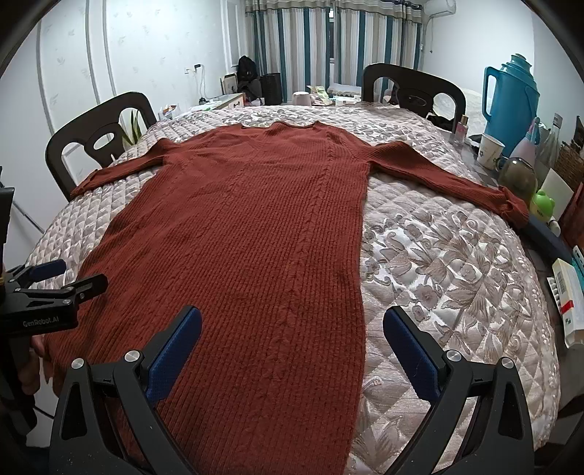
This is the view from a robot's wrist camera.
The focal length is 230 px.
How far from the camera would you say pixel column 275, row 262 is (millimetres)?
The camera is 186 mm from pixel column 275, row 262.
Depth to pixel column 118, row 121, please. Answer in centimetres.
Roughly 45 cm.
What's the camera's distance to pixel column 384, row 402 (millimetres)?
Roughly 111 mm.
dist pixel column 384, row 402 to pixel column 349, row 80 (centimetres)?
The distance is about 453 cm.
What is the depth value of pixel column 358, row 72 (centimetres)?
I'd estimate 306 cm.
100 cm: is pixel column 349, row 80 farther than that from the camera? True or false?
true
